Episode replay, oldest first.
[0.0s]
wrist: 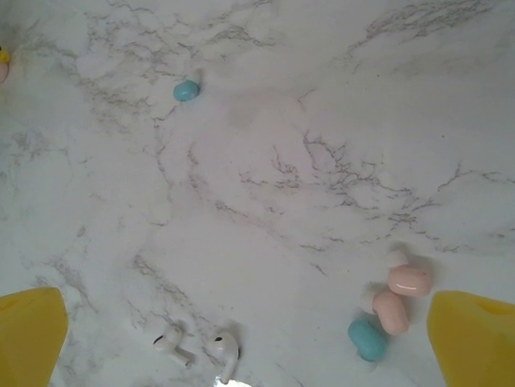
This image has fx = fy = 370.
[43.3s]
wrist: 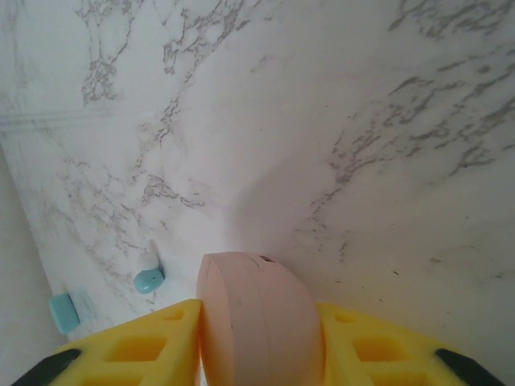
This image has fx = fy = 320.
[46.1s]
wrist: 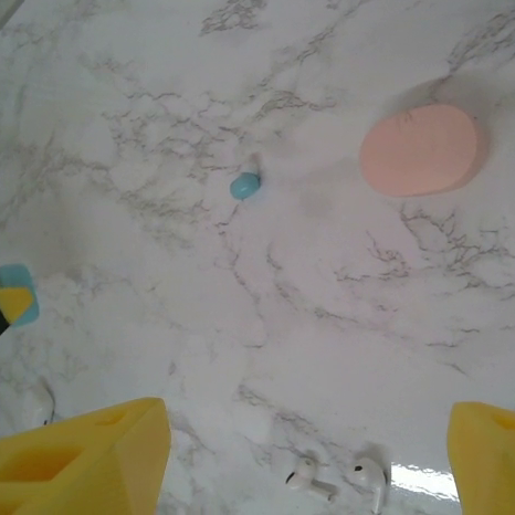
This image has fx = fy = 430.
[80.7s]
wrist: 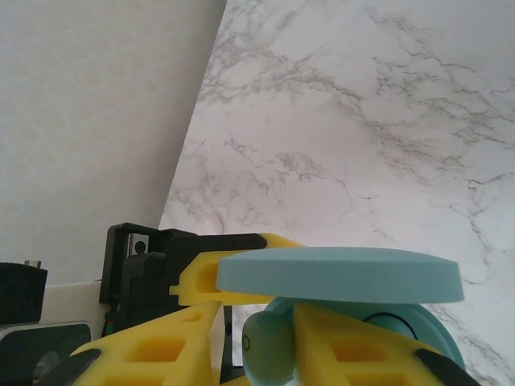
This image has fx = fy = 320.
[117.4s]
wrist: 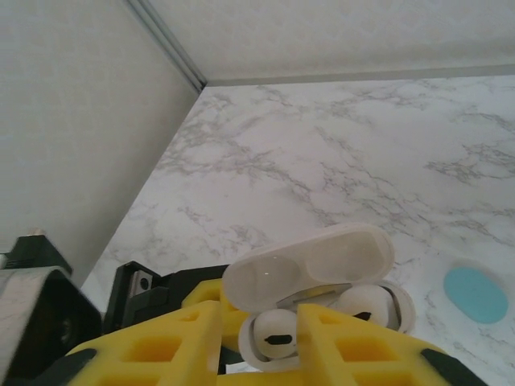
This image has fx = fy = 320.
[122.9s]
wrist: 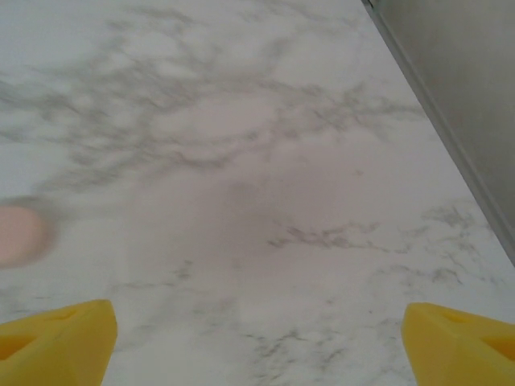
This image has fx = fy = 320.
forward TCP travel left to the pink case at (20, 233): 10.6 cm
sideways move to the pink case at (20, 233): Left 16.1 cm
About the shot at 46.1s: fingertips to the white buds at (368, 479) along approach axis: 9.3 cm
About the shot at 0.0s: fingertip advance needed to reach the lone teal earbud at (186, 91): 22.6 cm
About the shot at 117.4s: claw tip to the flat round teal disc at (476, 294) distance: 32.4 cm
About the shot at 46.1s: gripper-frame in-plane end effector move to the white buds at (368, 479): Right 3.3 cm and down 15.0 cm
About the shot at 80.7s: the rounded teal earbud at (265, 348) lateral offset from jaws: Right 0.1 cm
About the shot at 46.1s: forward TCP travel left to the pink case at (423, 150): 13.3 cm
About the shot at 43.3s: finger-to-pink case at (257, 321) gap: 2.2 cm
